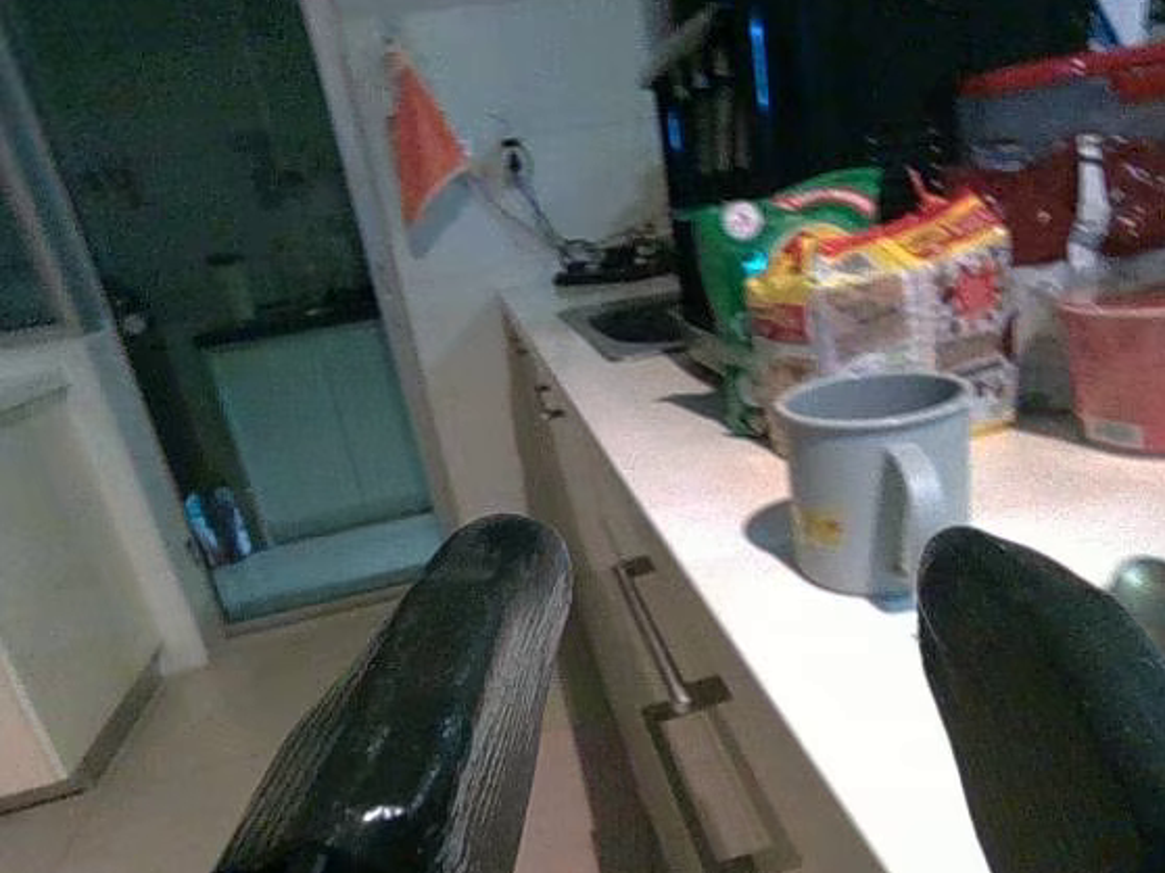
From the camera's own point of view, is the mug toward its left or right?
right
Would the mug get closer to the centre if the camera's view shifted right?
yes
